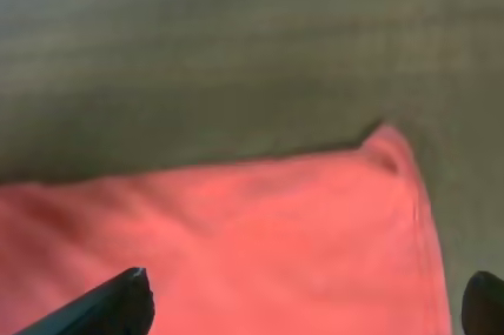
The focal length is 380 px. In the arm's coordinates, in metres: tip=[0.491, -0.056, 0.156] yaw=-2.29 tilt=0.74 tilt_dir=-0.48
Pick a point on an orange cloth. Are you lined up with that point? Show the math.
Orange cloth: pixel (283, 245)
Where the gripper would land if lowered straight down: (359, 271)
Offset right in the picture ≈ -0.052 m
Offset up in the picture ≈ 0.017 m
Picture right, in the arm's axes = (cos(yaw), sin(yaw)) = (cos(-2.29), sin(-2.29)) = (-0.659, -0.752)
Picture up, in the arm's axes = (-sin(yaw), cos(yaw)) = (0.752, -0.659)
Move = offset right * picture right + offset up * picture up = -0.052 * (-0.659, -0.752) + 0.017 * (0.752, -0.659) = (0.047, 0.028) m
Goal = tip + move = (0.491, -0.056) + (0.047, 0.028) = (0.538, -0.028) m
Distance to move = sqrt(0.047^2 + 0.028^2) = 0.055 m
Lined up (within 0.02 m)? 0.055 >= 0.02, so no
